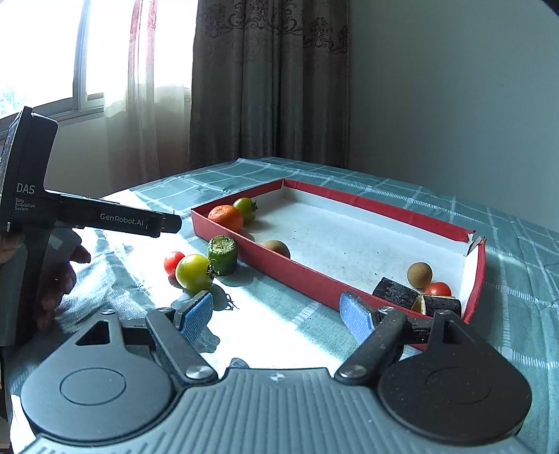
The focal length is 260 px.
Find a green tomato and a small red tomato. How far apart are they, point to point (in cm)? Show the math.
Green tomato: at (195, 273), depth: about 21.5 cm
Small red tomato: at (171, 261), depth: about 23.7 cm
Gap in the image plane: about 3.2 cm
Depth gap = 23.7 - 21.5 = 2.2 cm
Total distance = sqrt(gap in the image plane^2 + depth gap^2) = sqrt(3.2^2 + 2.2^2) = 3.9 cm
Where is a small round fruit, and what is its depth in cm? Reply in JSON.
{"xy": [420, 273], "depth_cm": 21.8}
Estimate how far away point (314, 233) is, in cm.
32.8
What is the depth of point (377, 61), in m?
1.03
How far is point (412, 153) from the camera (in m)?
1.07
